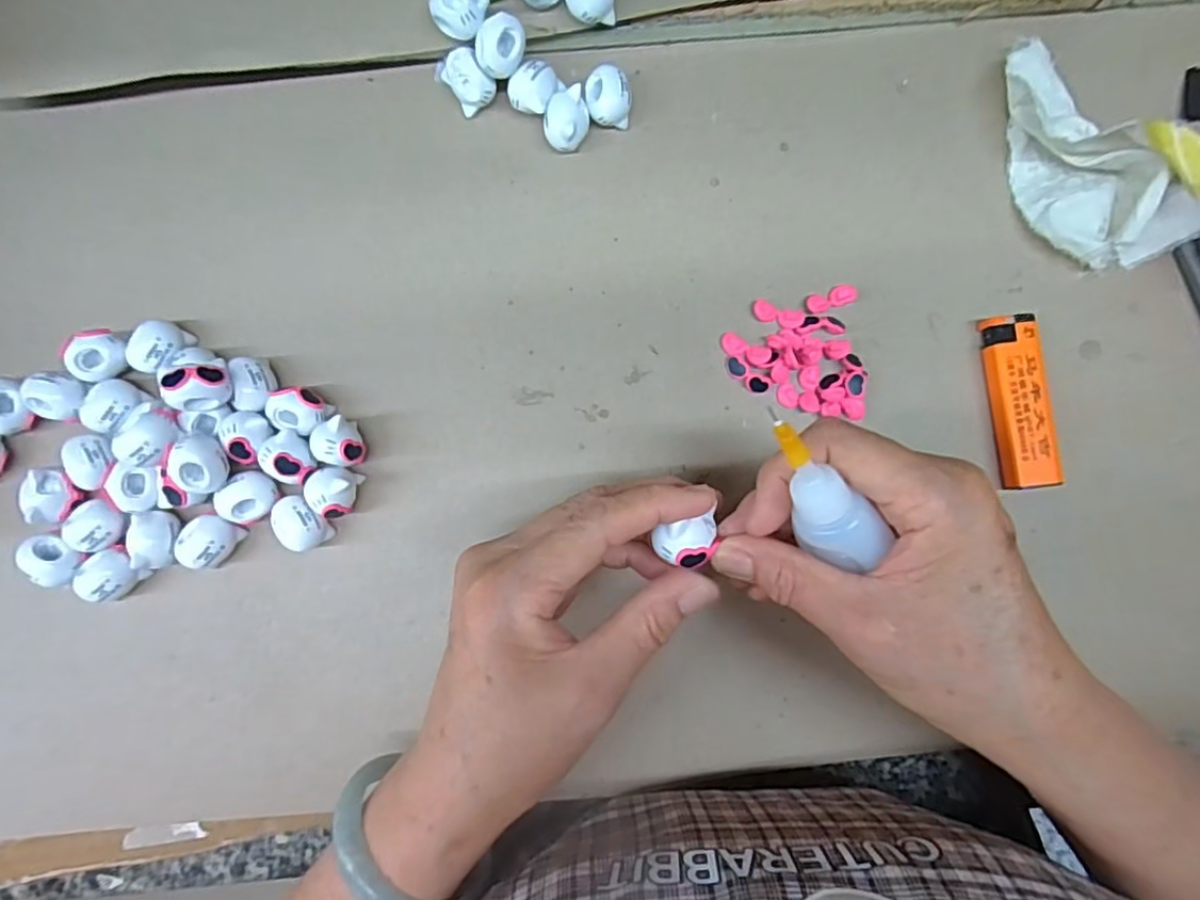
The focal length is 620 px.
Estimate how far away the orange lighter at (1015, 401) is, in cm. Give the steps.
Endpoints: (1005, 316), (1034, 487)
Actual size ~ 8.1 cm
Size in the image = sqrt((1034 - 1005)**2 + (487 - 316)**2) = 173 px
Distance = focal length * actual size / size in the image = 620 * 8.1 / 173 = 29.0 cm
